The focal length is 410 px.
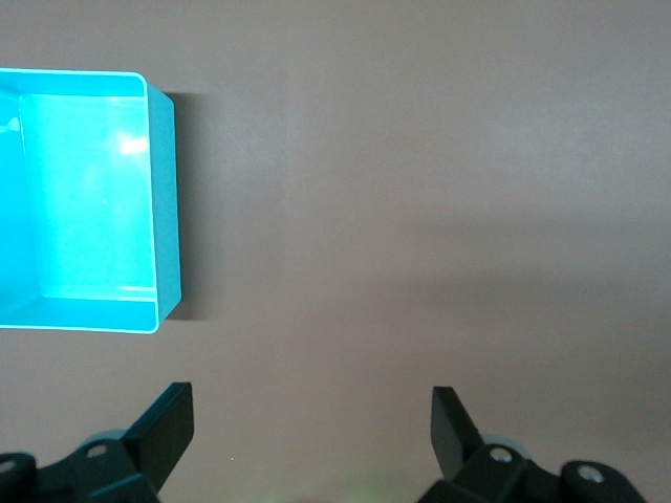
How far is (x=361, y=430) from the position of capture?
0.67 m

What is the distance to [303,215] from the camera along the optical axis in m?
0.60

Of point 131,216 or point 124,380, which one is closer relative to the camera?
point 131,216

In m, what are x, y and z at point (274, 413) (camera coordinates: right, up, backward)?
(-0.106, -0.259, -0.667)

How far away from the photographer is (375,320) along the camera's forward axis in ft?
2.08

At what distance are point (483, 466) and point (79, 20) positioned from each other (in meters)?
0.71

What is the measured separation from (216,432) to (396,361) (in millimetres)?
325

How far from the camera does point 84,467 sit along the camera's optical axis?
100 millimetres

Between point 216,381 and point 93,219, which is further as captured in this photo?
point 216,381

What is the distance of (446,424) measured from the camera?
0.425ft

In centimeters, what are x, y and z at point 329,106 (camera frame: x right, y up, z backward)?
(-1.3, 21.1, -57.2)

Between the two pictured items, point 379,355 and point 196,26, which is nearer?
point 196,26

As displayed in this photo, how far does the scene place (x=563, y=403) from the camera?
0.66 meters

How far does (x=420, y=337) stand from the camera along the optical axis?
2.093ft

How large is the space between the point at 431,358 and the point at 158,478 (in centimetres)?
56.5

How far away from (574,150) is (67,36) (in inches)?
28.75

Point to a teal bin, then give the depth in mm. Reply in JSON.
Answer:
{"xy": [166, 199], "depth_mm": 559}

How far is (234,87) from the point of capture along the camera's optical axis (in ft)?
1.87
